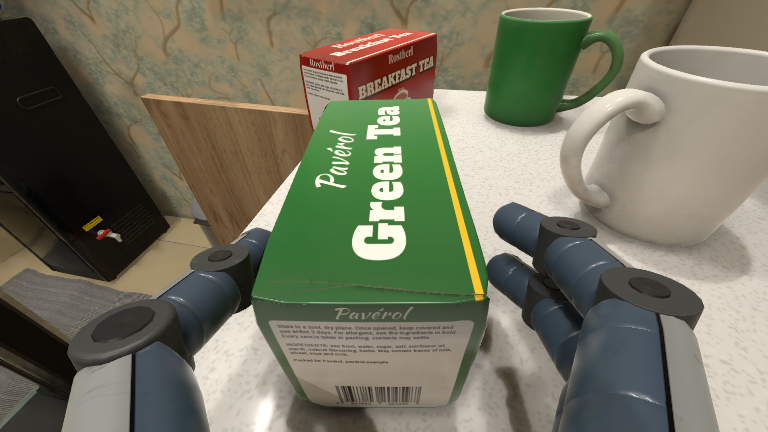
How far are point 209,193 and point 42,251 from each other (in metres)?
1.185

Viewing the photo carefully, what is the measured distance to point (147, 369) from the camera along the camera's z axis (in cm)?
6.0

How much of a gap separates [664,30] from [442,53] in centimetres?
51.9

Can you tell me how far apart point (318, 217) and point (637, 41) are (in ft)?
3.301

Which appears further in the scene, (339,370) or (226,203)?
(226,203)

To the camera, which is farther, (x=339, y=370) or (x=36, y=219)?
(x=36, y=219)

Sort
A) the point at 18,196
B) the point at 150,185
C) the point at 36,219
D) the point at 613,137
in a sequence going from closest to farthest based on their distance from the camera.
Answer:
the point at 613,137, the point at 18,196, the point at 36,219, the point at 150,185

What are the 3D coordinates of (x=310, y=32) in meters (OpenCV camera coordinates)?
(-0.217, -0.541, 0.891)

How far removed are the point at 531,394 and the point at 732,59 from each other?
0.221 meters

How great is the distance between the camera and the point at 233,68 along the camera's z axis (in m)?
1.017

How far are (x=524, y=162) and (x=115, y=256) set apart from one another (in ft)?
5.457

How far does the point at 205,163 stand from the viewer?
1.900 feet

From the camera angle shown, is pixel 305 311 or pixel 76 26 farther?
pixel 76 26

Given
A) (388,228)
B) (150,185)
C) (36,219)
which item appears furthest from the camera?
(150,185)

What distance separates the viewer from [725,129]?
138 millimetres

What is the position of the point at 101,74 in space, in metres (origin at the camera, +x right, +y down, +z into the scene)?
(-1.074, -0.538, 1.148)

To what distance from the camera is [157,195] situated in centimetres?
155.5

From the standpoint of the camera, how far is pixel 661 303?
6.1 centimetres

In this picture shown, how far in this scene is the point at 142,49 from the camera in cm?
104.4

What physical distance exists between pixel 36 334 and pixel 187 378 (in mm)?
897

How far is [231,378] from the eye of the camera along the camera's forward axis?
0.443ft

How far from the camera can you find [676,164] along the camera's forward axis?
15.6cm

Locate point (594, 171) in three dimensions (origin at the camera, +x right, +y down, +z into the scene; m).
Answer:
(0.141, -0.030, 0.202)
